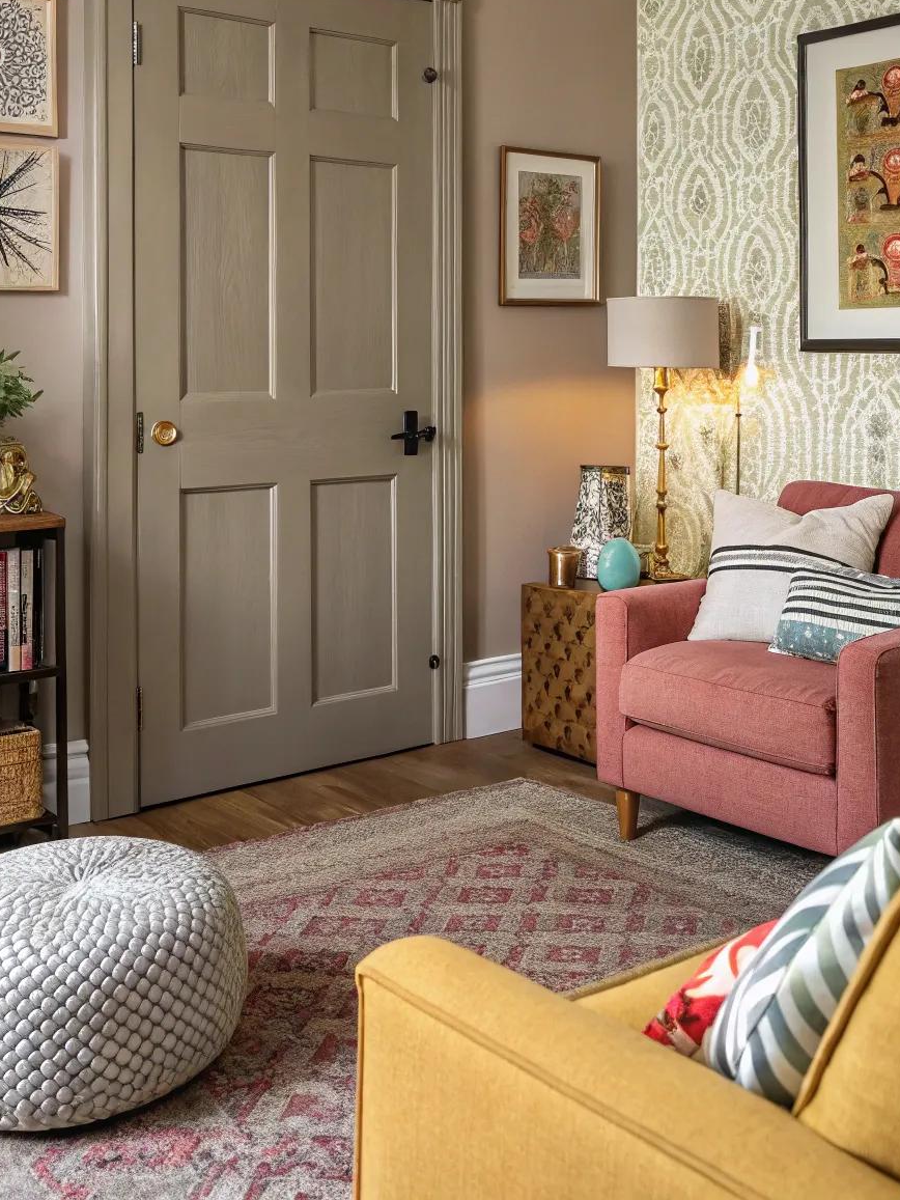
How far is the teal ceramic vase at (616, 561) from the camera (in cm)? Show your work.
Endpoints: (618, 537), (618, 591)
Physical size ~ 15.8 cm
Size in the image = 591 - 537 = 54 px
Focal length ~ 1350 px
Distance from the camera = focal length * physical size / size in the image = 1350 * 15.8 / 54 = 395.0 cm
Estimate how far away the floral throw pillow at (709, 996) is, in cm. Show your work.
Endpoints: (768, 921), (686, 1056)
Physical size ~ 15.1 cm
Size in the image = sqrt((768 - 686)**2 + (1056 - 921)**2) = 158 px
Distance from the camera = focal length * physical size / size in the image = 1350 * 15.1 / 158 = 129.0 cm
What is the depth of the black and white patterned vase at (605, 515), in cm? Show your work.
Endpoints: (598, 464), (595, 579)
Physical size ~ 35.6 cm
Size in the image = sqrt((598 - 595)**2 + (579 - 464)**2) = 115 px
Distance from the camera = focal length * physical size / size in the image = 1350 * 35.6 / 115 = 417.9 cm
